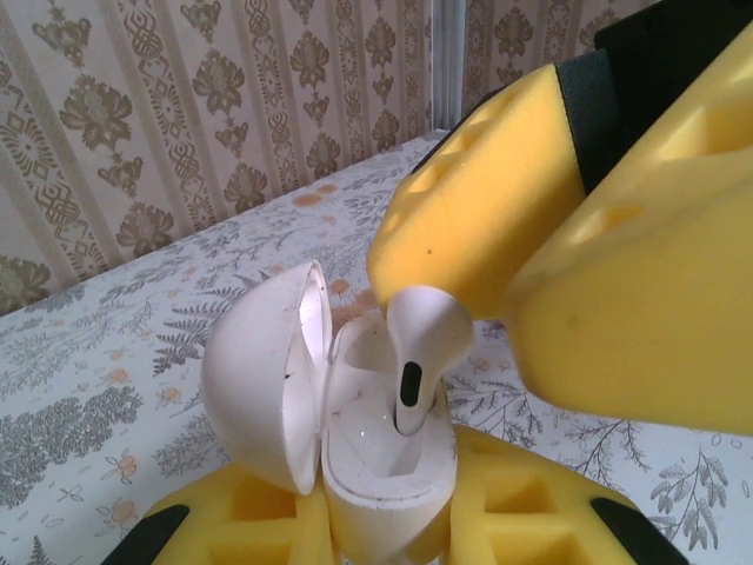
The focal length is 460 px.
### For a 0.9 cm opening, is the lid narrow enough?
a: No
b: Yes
a: No

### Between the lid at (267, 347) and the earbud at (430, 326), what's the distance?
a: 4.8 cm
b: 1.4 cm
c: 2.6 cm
c: 2.6 cm

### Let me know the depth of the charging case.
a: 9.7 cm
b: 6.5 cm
b: 6.5 cm

